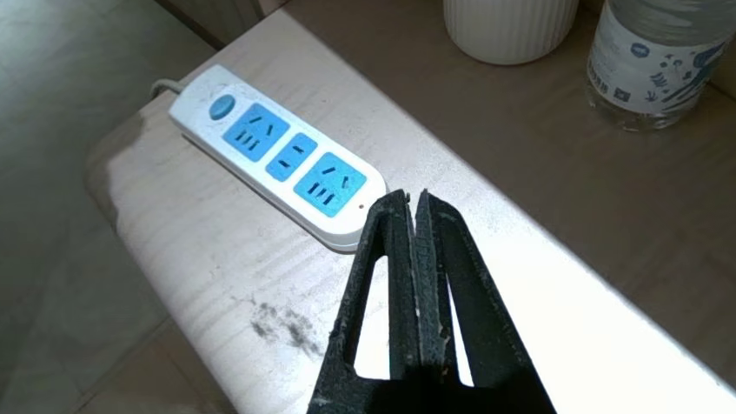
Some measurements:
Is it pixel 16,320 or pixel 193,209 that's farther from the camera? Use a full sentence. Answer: From the camera's viewpoint, the farther of pixel 16,320 and pixel 193,209 is pixel 16,320.
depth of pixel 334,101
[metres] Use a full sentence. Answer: Along the camera's viewing axis, pixel 334,101 is 0.413 metres out.
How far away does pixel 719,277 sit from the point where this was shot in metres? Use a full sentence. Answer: Pixel 719,277 has a depth from the camera of 0.310 metres.
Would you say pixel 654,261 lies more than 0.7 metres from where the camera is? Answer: no
